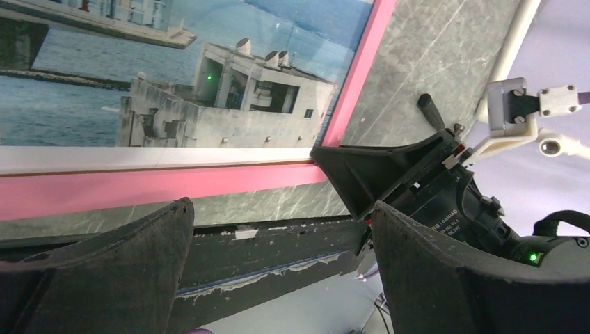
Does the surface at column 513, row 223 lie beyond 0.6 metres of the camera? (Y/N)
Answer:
Y
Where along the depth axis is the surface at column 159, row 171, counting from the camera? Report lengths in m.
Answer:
Its depth is about 0.189 metres.
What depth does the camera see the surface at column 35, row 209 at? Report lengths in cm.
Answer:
The depth is 15.3 centimetres.
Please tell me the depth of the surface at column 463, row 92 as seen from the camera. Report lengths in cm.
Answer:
Depth: 54.7 centimetres.
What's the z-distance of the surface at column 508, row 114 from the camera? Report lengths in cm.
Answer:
I'd say 20.8 centimetres.
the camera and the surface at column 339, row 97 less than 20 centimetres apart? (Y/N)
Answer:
N
